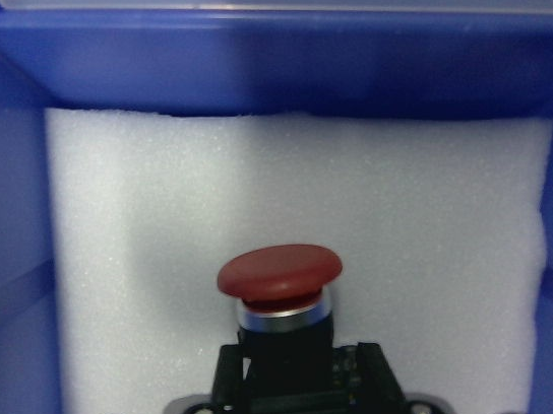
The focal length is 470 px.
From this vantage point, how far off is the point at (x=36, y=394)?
approximately 16.1 cm
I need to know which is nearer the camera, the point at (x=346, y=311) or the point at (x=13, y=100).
the point at (x=13, y=100)
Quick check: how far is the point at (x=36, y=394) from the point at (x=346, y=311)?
approximately 11.2 cm
